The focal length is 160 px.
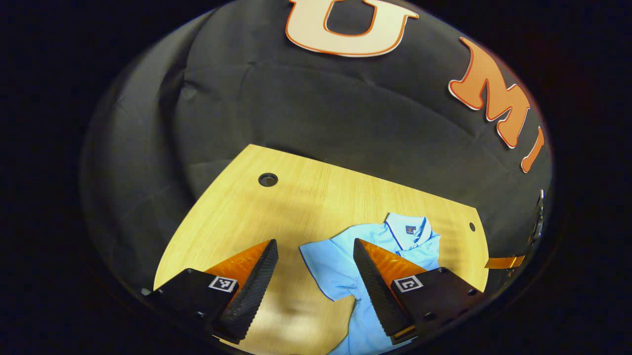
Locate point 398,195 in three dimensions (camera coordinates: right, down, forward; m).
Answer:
(0.273, 0.051, 0.471)

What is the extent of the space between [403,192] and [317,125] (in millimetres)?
373

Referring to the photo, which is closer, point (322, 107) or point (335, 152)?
point (322, 107)

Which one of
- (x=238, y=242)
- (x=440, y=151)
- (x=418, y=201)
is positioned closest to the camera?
(x=238, y=242)

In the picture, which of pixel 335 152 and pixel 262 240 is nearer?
pixel 262 240

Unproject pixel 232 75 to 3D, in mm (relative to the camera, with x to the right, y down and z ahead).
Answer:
(-237, -346, 305)

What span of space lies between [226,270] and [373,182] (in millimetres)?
487

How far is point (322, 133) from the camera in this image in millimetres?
429

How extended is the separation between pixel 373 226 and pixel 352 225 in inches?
2.23

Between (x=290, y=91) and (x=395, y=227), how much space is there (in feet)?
1.62

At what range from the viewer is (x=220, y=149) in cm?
47.7

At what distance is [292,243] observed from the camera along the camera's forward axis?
30.5 centimetres

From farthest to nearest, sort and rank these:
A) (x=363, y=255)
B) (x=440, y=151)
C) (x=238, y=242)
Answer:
(x=440, y=151) > (x=238, y=242) > (x=363, y=255)

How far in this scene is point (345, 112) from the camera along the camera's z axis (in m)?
0.36

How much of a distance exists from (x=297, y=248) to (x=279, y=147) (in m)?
0.36

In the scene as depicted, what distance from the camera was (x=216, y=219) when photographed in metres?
0.30

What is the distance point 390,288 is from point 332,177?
423 millimetres

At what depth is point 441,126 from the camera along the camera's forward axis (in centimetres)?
28.9

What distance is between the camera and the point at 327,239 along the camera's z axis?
12.85 inches

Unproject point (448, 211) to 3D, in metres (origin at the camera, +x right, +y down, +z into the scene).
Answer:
(0.503, 0.126, 0.432)

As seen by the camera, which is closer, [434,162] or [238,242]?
[238,242]

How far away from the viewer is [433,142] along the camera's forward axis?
336 mm

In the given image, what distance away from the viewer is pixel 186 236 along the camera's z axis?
0.24m
